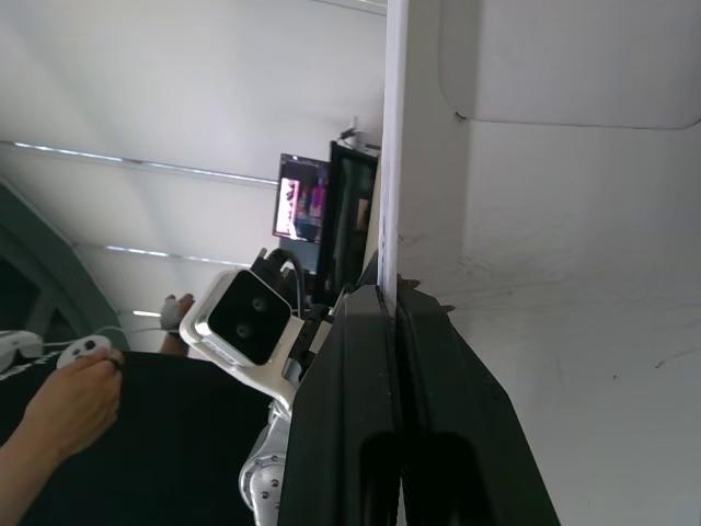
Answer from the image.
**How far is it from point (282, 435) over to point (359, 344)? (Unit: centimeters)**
24.6

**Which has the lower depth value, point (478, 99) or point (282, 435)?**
point (478, 99)

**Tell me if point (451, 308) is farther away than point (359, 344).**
Yes.

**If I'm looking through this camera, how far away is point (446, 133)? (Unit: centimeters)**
12.0

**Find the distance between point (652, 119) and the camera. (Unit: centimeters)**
12.8

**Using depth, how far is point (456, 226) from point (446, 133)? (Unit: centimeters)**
2.6

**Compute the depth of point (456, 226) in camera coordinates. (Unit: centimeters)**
11.9

